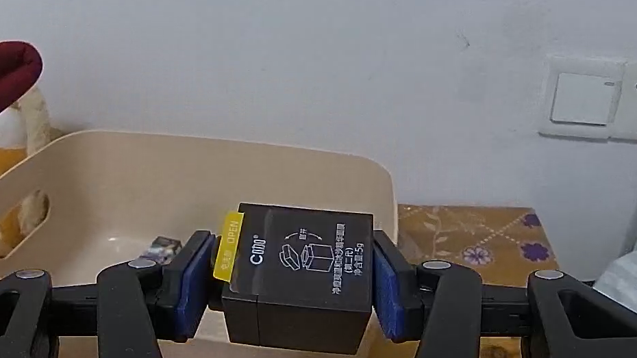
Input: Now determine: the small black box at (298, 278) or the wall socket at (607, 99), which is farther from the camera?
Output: wall socket
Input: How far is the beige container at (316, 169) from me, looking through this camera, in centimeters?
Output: 40.6
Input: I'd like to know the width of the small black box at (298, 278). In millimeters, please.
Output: 34
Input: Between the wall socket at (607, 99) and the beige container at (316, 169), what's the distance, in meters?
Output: 0.323
